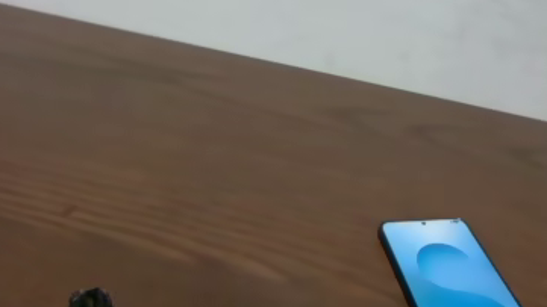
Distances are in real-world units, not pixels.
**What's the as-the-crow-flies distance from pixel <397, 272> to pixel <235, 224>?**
4.7 inches

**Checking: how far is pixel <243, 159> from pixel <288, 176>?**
1.7 inches

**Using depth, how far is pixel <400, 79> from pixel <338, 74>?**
3.0 inches

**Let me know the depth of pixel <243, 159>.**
17.0 inches

